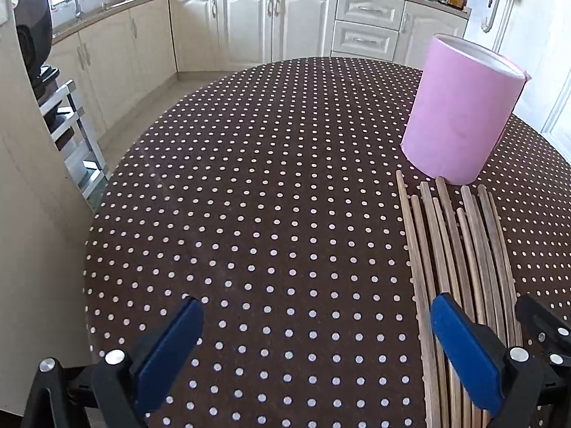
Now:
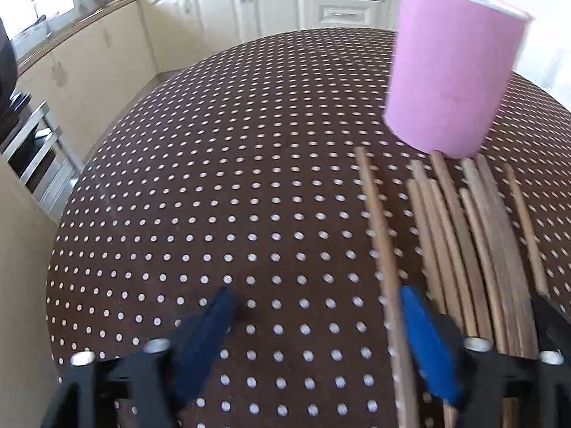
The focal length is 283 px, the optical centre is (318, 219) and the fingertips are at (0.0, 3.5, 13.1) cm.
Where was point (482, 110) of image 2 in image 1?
[481, 148]
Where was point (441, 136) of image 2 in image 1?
[446, 165]
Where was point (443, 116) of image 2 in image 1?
[451, 149]
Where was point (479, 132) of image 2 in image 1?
[477, 165]
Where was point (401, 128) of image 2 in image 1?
[414, 155]
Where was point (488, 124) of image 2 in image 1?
[485, 160]
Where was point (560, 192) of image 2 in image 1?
[542, 221]
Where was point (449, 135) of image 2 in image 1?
[453, 165]
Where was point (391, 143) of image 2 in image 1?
[405, 166]
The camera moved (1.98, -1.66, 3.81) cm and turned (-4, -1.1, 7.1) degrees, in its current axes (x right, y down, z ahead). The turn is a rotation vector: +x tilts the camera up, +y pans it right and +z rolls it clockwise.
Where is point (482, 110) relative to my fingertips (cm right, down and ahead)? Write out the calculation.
Match in image 1: (481, 148)
Lens distortion: too large to triangulate
Estimated depth ≈ 14.4 cm
Right of the camera ≈ 10.1 cm
Down from the camera ≈ -6.8 cm
Offset = (right, down, depth) - fingertips = (10.1, -6.8, 14.4) - (0.0, 3.5, 13.1) = (10.1, -10.3, 1.3) cm
Would closing now pinch that exact spot? no
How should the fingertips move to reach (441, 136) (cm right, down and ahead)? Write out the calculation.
Match in image 1: (446, 165)
Lens distortion: too large to triangulate
Estimated depth ≈ 16.4 cm
Right of the camera ≈ 7.9 cm
Down from the camera ≈ -5.4 cm
Offset = (right, down, depth) - fingertips = (7.9, -5.4, 16.4) - (0.0, 3.5, 13.1) = (7.9, -8.9, 3.3) cm
Would closing now pinch that exact spot? no
